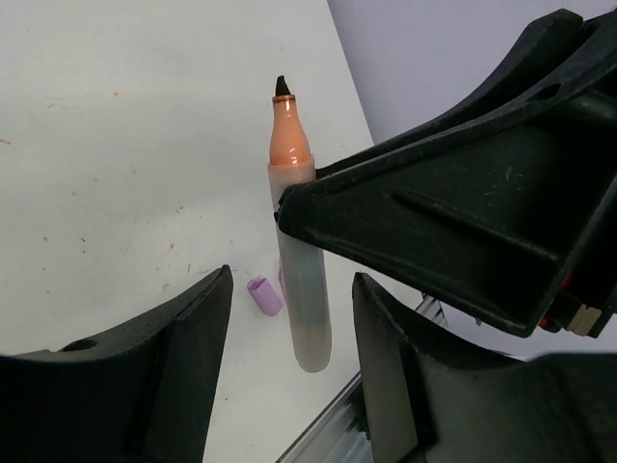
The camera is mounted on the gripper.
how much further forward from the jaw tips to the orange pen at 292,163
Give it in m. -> 0.009 m
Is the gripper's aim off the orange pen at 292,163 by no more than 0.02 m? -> no
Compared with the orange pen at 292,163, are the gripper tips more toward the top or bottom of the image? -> bottom
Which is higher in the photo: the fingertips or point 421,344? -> the fingertips
